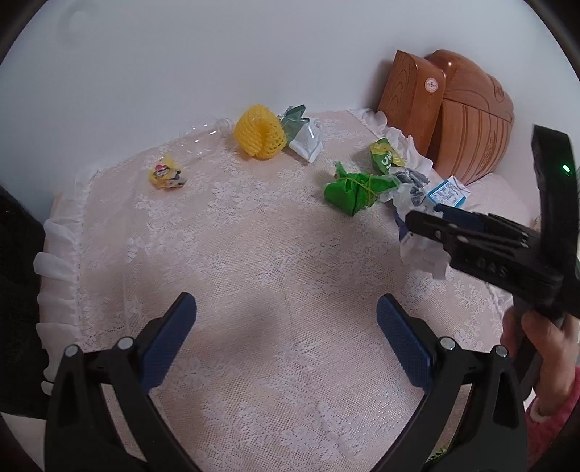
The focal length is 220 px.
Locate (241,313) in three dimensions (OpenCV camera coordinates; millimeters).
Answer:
(-43, 74, 204)

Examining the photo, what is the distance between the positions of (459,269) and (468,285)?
207mm

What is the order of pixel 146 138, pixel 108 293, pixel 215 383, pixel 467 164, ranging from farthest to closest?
pixel 467 164 > pixel 146 138 > pixel 108 293 > pixel 215 383

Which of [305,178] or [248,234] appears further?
[305,178]

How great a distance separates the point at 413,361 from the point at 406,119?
0.489 m

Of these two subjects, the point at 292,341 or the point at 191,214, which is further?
the point at 191,214

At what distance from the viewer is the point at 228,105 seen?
336 millimetres

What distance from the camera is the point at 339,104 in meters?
0.429

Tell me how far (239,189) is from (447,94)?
568mm

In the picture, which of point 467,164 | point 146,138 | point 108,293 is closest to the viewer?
point 108,293

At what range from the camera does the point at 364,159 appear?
0.349m

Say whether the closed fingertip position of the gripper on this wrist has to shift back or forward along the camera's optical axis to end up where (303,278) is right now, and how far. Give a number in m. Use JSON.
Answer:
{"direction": "forward", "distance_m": 0.098}

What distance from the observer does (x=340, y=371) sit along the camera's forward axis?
17.8 cm

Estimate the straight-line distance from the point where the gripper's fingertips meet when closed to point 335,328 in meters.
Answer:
0.102

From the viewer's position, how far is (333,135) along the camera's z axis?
14.94 inches

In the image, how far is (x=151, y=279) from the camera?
210 mm

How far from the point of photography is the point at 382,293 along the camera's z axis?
22.4 centimetres

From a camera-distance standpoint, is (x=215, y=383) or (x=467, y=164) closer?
(x=215, y=383)

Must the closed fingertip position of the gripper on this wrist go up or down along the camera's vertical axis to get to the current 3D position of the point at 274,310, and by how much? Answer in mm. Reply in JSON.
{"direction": "down", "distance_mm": 36}

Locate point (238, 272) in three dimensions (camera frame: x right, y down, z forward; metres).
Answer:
(-0.048, 0.036, 0.227)

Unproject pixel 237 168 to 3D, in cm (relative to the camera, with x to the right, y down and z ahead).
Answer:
(-7.0, -9.9, 30.8)

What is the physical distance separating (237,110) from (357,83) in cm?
27.5

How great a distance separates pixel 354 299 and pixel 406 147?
33.4 cm

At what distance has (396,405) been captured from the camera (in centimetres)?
15.5

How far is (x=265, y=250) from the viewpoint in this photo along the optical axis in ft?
0.797

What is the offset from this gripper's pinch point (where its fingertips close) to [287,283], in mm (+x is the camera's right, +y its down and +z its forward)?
(2, 12, 95)

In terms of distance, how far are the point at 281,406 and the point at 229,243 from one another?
178 millimetres
